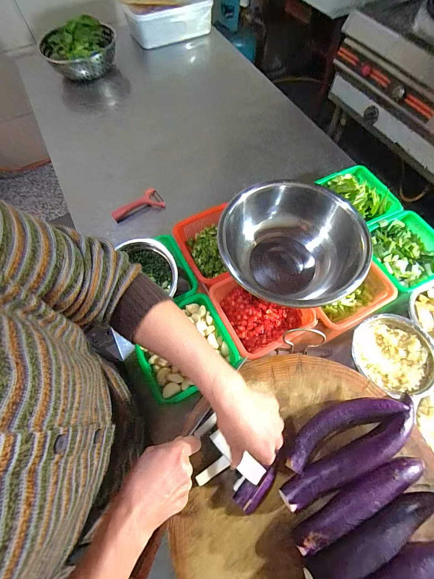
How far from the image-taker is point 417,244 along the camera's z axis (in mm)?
638

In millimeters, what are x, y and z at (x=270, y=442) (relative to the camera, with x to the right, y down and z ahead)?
(66, 187, 336)

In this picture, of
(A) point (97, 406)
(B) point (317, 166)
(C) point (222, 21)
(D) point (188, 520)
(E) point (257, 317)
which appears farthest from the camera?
(C) point (222, 21)

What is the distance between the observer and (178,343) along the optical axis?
0.340 m

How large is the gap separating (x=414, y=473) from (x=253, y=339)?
12.41 inches

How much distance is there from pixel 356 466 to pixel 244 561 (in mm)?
202

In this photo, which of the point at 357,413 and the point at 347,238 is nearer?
the point at 357,413

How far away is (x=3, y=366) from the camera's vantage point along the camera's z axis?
207mm

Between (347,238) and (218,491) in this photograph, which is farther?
(347,238)

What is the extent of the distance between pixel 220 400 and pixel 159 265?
0.323 m

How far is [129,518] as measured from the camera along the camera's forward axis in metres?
0.286

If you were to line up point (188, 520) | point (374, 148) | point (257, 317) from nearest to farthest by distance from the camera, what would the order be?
point (188, 520) < point (257, 317) < point (374, 148)

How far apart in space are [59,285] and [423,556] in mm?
550

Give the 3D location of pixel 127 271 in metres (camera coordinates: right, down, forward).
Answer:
(-0.113, -0.023, 0.345)

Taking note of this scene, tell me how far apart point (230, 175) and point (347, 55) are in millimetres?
1067

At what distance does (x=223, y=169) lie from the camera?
83.6cm

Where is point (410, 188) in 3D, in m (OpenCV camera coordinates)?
(1.061, -0.556, 1.501)

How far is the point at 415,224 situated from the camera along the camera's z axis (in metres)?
0.648

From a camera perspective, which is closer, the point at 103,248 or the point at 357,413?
the point at 103,248

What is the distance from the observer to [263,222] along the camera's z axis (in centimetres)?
58.2

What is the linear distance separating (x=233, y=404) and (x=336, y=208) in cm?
37.2

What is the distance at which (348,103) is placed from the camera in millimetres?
1457

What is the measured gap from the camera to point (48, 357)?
253 millimetres
